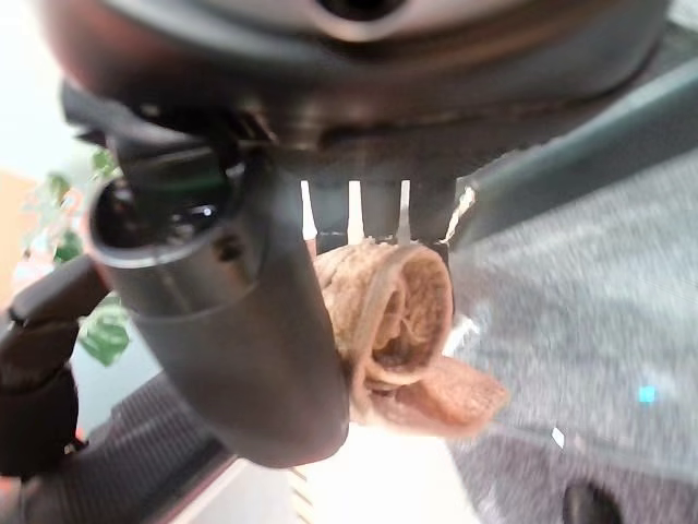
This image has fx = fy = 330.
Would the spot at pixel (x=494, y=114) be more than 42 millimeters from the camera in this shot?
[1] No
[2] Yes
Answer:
[2] Yes
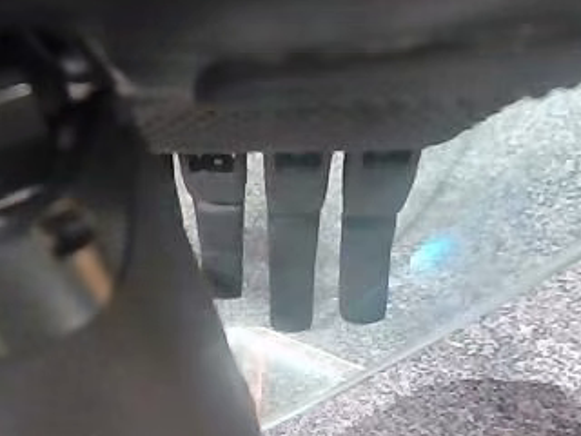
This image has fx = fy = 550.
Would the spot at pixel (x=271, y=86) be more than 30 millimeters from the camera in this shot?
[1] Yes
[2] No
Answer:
[1] Yes
